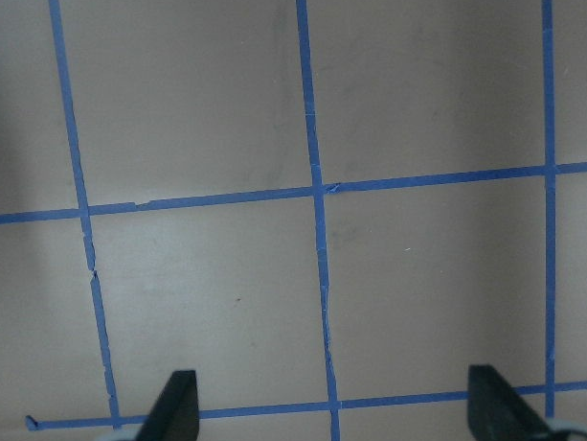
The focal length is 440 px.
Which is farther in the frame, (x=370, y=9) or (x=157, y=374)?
(x=157, y=374)

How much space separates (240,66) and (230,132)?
0.216ft

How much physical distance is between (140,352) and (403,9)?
446 mm

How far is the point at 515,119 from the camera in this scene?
17.44 inches

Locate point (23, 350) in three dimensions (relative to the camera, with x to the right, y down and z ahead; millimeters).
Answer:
(-294, 141, 484)

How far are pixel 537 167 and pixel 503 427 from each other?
395 mm

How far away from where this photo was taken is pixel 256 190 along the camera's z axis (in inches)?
18.03

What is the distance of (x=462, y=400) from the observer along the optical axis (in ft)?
1.593

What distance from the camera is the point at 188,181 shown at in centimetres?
45.8

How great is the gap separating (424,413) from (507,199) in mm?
248

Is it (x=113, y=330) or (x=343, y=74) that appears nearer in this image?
(x=343, y=74)

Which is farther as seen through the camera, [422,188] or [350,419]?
[350,419]

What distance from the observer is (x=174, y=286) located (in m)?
0.473

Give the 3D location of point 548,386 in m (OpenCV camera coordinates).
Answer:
(0.277, 0.181, 0.481)

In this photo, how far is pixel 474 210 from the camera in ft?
1.497

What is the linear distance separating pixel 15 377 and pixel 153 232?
22.6cm

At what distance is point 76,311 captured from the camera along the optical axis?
18.81 inches

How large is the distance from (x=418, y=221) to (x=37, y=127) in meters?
0.403

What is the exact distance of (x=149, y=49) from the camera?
441mm

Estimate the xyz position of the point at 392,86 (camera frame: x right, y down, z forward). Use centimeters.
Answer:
(9.8, -13.3, 44.1)

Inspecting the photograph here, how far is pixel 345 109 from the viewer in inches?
17.53
